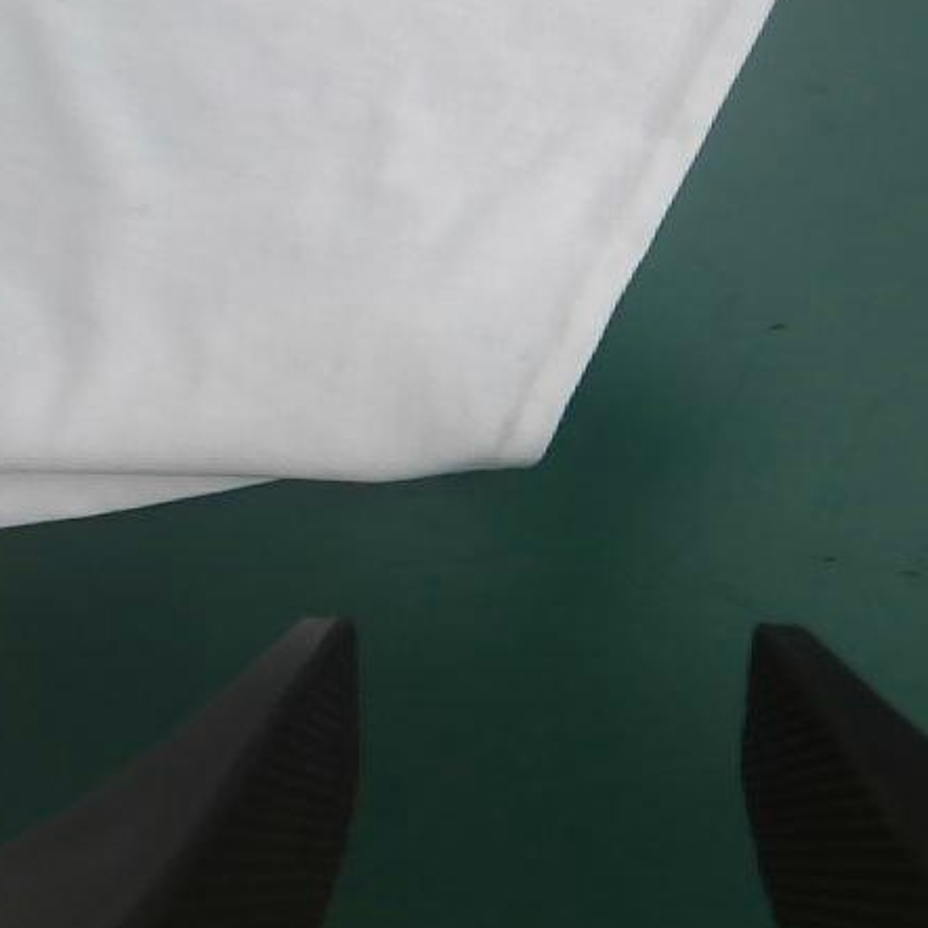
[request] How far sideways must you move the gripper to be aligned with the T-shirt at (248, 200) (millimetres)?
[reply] left 69 millimetres
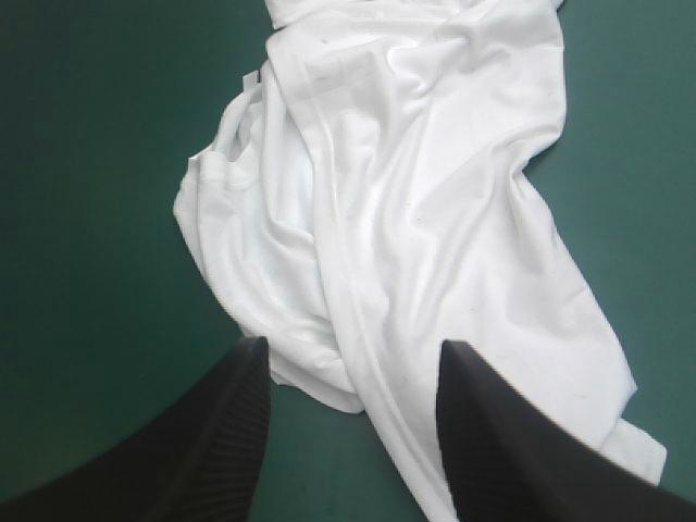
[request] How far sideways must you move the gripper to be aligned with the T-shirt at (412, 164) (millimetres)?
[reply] right 49 millimetres
